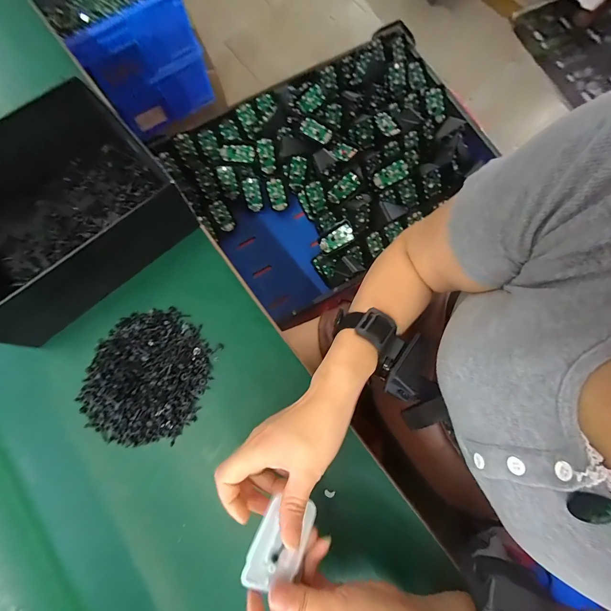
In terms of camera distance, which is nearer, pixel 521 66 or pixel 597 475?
pixel 597 475

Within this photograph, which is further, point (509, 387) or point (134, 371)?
point (134, 371)

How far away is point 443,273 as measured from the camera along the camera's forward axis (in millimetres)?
279

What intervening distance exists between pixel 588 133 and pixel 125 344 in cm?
39.6

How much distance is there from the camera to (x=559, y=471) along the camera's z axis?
0.19m

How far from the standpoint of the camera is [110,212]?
1.217 ft

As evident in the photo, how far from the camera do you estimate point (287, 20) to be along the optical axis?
54.76 inches

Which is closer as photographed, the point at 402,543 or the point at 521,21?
the point at 402,543

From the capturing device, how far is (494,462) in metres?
0.22

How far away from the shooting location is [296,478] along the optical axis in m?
0.24

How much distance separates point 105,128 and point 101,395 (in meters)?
0.32

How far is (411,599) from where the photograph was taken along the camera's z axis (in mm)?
242

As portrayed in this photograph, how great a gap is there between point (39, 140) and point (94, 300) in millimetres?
198

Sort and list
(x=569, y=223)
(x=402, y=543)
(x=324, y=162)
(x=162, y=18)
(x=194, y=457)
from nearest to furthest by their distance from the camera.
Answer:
(x=569, y=223), (x=402, y=543), (x=194, y=457), (x=324, y=162), (x=162, y=18)

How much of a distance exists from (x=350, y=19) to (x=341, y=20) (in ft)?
0.14

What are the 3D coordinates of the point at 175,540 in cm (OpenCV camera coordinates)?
(-14.3, 25.9, 33.4)

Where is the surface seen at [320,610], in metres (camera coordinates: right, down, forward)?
(0.011, 0.221, 0.221)

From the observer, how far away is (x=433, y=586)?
0.28 metres

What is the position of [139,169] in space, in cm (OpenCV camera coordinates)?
(-20.7, -17.0, 37.9)

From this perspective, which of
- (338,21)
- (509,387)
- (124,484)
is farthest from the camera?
(338,21)

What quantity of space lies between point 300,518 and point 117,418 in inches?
8.33

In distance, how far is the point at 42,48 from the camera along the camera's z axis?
428 millimetres

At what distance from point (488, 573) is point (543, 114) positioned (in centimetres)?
151.3
